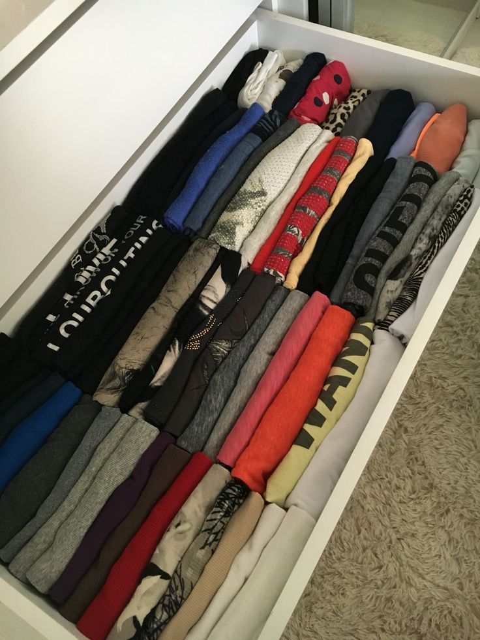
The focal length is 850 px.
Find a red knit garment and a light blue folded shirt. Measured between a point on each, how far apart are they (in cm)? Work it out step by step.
Red knit garment: pixel (294, 401), depth ≈ 99.1 cm
Light blue folded shirt: pixel (411, 130), depth ≈ 120.0 cm
Gap in the image plane ≈ 40.5 cm
Depth gap = 120.0 - 99.1 = 20.9 cm
Total distance = √(gap in the image plane² + depth gap²) = √(40.5² + 20.9²) = 45.6 cm
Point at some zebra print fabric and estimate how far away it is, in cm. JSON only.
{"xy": [428, 259], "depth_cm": 105.5}
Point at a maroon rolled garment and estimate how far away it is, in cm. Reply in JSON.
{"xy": [109, 519], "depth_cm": 95.0}
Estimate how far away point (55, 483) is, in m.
0.986
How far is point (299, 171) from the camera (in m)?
1.159
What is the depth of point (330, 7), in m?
1.321
